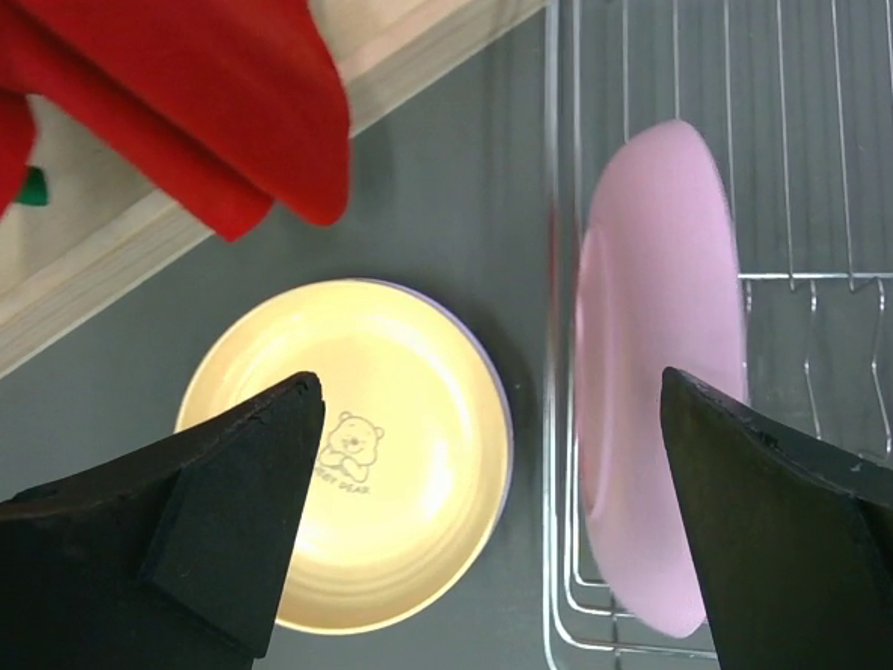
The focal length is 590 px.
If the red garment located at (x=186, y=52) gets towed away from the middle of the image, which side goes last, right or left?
right
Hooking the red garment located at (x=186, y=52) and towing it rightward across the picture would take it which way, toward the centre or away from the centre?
toward the centre
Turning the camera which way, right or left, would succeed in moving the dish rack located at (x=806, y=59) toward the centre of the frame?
right
